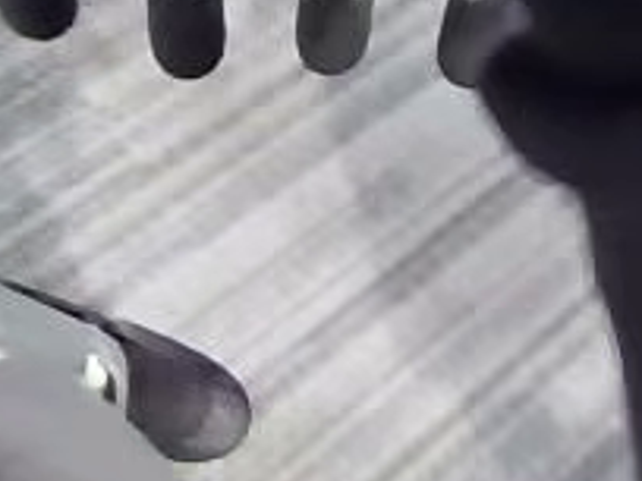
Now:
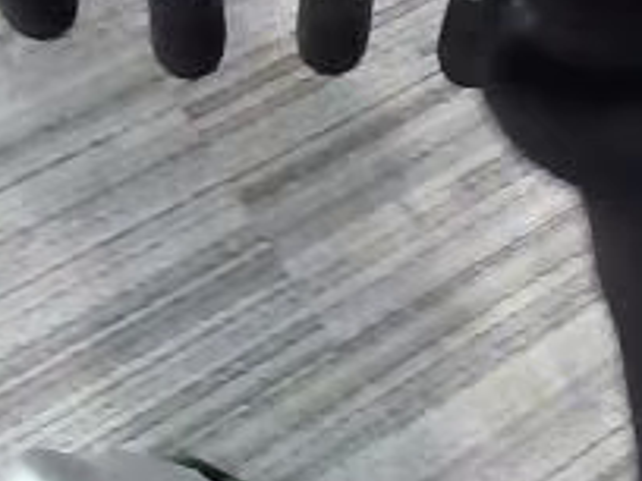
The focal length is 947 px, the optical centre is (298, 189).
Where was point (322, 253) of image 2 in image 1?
[119, 81]
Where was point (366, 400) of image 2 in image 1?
[174, 219]
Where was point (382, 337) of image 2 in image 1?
[185, 158]
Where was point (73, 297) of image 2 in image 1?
out of view
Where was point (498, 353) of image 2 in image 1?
[295, 167]
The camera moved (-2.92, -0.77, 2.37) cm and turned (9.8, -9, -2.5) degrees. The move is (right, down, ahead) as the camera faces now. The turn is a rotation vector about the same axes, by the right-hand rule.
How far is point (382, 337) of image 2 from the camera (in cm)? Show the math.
Same point in image 1: (185, 158)
Lens distortion: small
With the camera's turn undone = (185, 158) rotated by (-9.8, 9, 2.5) degrees = (332, 319)
Disparity in x = 332 - 382 = -50 px
Pixels from centre = 332 - 298 = 34 px
Depth = (focal length * move right - pixels from centre * move ahead) / disparity = (947 * (-2.92) - 34 * 2.37) / (-50) = (-2765.24 - 80.58) / (-50) = -2845.82 / (-50) = 56.9 cm
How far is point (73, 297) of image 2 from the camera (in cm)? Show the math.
Same point in image 1: out of view, so can't triangulate
Depth ~ 54.8 cm
